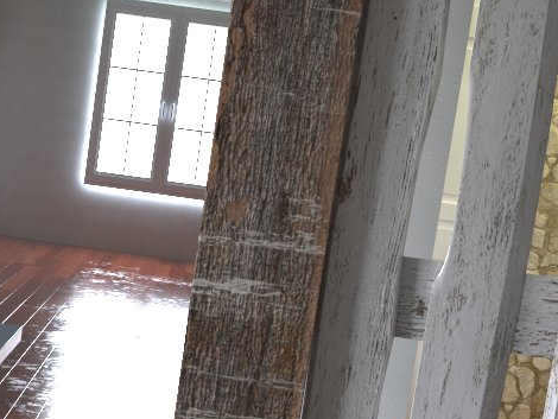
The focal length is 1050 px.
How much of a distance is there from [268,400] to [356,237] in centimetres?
26

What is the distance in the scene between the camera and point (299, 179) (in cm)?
148

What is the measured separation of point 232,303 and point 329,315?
0.49ft

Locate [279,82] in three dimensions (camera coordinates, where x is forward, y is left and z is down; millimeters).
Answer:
(1463, 0, -175)

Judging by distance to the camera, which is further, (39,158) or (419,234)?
(39,158)

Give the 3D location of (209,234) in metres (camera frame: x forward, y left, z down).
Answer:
(1.48, 0.10, 0.04)

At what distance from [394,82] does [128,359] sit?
524 cm

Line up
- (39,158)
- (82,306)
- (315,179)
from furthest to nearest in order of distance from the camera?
(39,158) > (82,306) > (315,179)

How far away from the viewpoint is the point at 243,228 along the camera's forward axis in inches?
58.1

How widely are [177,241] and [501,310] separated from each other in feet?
32.2

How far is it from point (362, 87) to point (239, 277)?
320mm

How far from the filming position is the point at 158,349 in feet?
22.7

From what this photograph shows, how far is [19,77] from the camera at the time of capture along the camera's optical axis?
11.0 meters

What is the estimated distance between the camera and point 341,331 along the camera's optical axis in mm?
1539

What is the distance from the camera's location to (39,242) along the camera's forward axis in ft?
36.1

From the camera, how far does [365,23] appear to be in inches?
59.4

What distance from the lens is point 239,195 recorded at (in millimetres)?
1473

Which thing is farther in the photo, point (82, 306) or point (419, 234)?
point (82, 306)

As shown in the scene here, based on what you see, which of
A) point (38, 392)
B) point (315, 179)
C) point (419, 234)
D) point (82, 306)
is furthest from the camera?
point (82, 306)

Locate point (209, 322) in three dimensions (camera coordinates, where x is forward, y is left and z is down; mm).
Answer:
(1485, 98, 160)

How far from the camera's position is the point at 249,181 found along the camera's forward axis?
1.47 meters

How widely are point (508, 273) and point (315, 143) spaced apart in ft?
1.12

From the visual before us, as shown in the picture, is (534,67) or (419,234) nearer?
(534,67)
